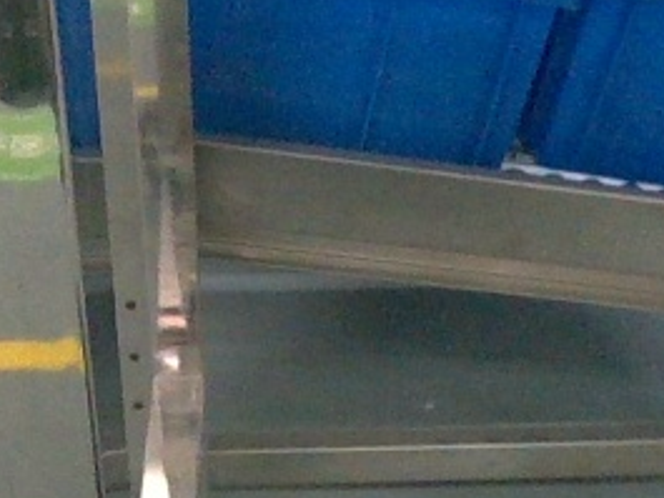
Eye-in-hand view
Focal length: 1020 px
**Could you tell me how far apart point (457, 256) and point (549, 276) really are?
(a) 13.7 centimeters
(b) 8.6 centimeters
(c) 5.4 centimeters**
(b)

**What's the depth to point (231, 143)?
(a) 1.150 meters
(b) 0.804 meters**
(b)

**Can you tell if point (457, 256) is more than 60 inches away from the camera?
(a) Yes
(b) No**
(b)

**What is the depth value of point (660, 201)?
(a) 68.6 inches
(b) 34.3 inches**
(b)

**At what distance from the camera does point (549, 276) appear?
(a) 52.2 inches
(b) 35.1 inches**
(b)

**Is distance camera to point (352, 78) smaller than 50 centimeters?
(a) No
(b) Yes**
(a)

